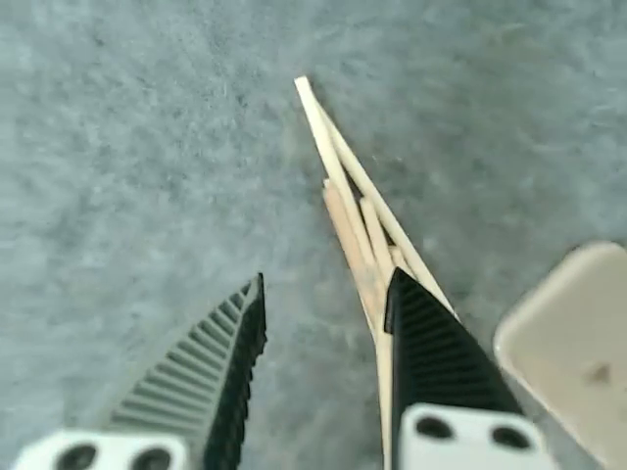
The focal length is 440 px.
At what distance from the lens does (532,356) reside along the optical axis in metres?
0.188

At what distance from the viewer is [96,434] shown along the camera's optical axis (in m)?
0.074

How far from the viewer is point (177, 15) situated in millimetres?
158

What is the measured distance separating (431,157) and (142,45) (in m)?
0.116

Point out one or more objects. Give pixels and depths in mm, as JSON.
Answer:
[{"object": "grey mat", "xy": [128, 147], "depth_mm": 167}, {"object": "basket", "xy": [578, 334], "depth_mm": 187}]

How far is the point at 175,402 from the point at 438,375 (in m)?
0.051

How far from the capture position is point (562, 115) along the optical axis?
0.180m

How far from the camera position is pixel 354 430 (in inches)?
7.73

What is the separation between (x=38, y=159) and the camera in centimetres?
16.3

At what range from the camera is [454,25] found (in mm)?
168

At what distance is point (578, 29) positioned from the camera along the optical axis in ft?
0.565

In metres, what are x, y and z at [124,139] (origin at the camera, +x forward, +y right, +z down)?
(0.166, -0.067, -0.034)

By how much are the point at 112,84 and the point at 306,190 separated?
8.1 cm

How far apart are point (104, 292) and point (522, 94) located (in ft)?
0.598

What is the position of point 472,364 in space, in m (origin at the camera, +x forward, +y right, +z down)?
(0.093, 0.035, 0.028)
